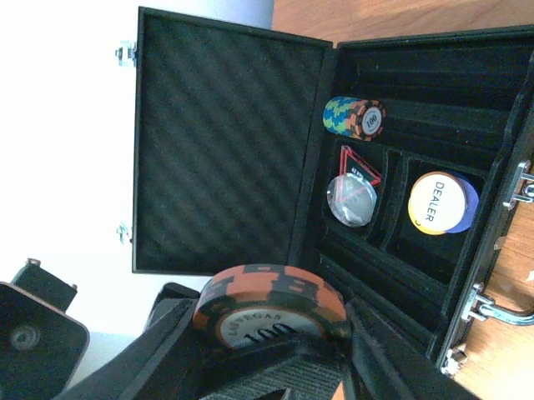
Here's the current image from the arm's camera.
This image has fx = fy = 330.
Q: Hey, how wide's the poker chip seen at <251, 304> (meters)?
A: 0.019 meters.
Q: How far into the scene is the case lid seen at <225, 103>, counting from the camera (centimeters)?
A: 38.5 centimeters.
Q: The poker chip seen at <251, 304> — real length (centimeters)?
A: 3.7 centimeters.
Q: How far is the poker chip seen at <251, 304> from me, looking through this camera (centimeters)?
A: 7.7 centimeters.
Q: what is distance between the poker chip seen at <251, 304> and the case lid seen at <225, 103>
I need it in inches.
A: 13.4 inches.
